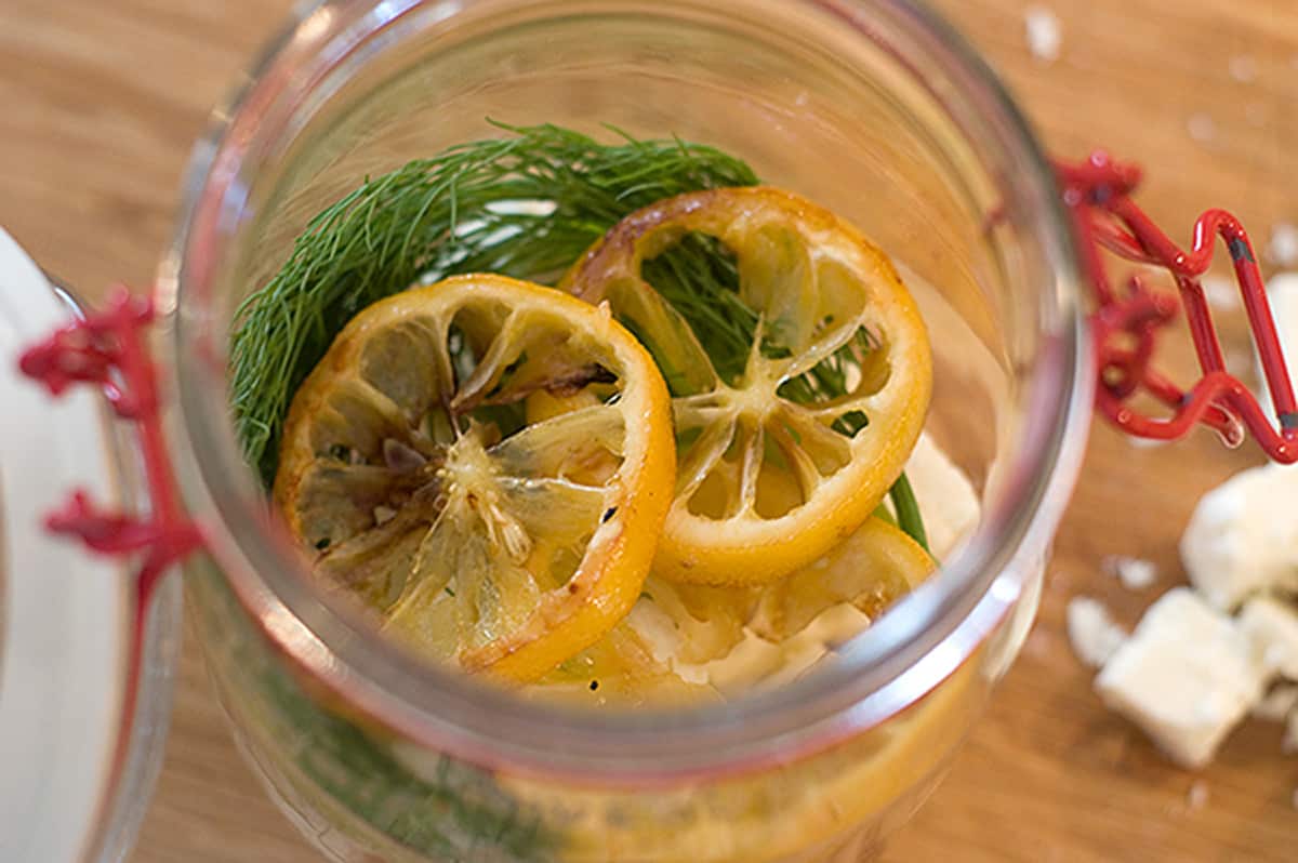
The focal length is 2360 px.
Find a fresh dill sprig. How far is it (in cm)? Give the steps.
Location: (500, 234)
Edge pixels: (240, 306), (863, 332)
Size in the image = √((863 - 240)² + (332 - 306)²) = 624 px
Actual size ≈ 8.7 cm
Depth = focal length × actual size / size in the image = 2360 × 8.7 / 624 = 32.9 cm
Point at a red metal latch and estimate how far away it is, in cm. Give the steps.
Location: (137, 403)
Edge pixels: (93, 313), (141, 624)
Size in the image = √((141 - 93)² + (624 - 313)²) = 315 px
Actual size ≈ 3.6 cm
Depth = focal length × actual size / size in the image = 2360 × 3.6 / 315 = 27.0 cm
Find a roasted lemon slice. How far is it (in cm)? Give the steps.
Location: (741, 627)
Edge pixels: (531, 693), (932, 560)
Size in the image = √((932 - 531)² + (693 - 560)²) = 422 px
Actual size ≈ 5.5 cm
Depth = focal length × actual size / size in the image = 2360 × 5.5 / 422 = 30.8 cm
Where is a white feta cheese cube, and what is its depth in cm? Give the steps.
Location: (1182, 676)
Edge pixels: (1174, 589), (1193, 766)
Size in the image = √((1193 - 1174)² + (766 - 589)²) = 178 px
Actual size ≈ 2.8 cm
Depth = focal length × actual size / size in the image = 2360 × 2.8 / 178 = 37.1 cm
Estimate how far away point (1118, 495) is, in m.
0.396
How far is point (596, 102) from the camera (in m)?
0.340
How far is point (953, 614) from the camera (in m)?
0.266
